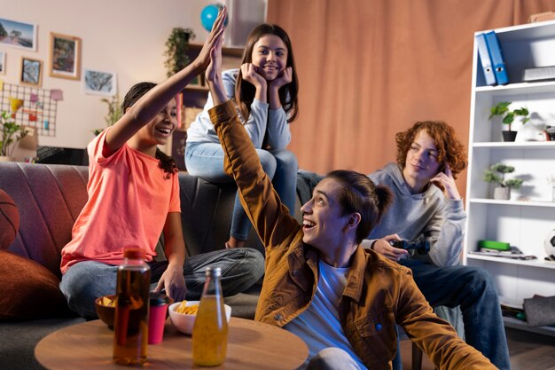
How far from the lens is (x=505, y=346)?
2.19 m

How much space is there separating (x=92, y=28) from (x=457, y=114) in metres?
3.24

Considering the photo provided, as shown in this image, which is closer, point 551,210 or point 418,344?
point 418,344

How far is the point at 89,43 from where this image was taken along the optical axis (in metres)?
5.31

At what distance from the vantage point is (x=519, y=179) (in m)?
4.10

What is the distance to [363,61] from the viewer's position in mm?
4953

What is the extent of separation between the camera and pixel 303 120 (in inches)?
211

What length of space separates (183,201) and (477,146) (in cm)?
233

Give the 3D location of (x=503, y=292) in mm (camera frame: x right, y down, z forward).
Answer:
(1592, 757, 4223)

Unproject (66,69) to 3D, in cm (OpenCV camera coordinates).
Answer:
(-182, -100, 518)

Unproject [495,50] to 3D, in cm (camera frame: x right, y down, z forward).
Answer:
(144, -89, 396)

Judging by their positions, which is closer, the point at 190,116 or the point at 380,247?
the point at 380,247

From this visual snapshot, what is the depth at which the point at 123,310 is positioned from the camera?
3.50 ft

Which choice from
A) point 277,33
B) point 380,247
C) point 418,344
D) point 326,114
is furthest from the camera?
point 326,114

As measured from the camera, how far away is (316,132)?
5.28 m

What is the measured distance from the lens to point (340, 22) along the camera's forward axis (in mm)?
5125

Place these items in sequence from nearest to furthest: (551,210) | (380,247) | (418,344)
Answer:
(418,344) → (380,247) → (551,210)

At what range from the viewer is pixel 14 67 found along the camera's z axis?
16.1 feet

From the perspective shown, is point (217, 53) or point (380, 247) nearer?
point (217, 53)

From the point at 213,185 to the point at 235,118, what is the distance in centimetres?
110

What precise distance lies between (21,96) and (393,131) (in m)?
3.06

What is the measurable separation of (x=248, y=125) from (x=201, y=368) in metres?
1.54

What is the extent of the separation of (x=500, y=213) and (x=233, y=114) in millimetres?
3071
